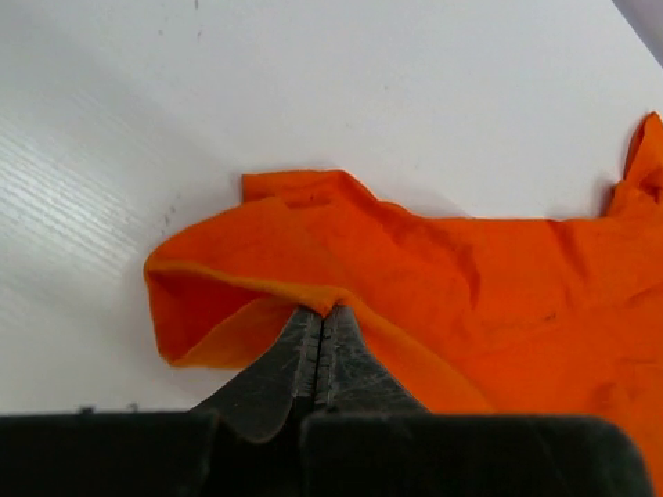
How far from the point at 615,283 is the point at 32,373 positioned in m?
0.449

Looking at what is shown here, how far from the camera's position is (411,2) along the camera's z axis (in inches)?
15.79

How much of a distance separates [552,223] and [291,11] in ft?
0.885

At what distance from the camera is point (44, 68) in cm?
29.4

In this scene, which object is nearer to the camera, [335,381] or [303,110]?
[335,381]

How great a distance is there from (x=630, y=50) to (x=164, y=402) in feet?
1.695

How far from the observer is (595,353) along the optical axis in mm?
469

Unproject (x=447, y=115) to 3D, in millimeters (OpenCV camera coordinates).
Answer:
(89, -102, 412)

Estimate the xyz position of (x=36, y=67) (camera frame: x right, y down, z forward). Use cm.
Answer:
(-15.7, -9.7, 29.2)

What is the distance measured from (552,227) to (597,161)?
9.1cm

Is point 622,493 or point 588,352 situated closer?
point 622,493

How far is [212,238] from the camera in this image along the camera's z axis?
31.5cm

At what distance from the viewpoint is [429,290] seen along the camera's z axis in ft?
1.280

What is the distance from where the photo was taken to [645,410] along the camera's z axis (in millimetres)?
487

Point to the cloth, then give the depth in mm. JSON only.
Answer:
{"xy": [523, 290], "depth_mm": 431}

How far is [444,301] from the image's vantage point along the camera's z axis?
39.6cm

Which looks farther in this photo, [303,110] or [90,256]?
[303,110]

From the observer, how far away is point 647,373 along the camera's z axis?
0.490 m
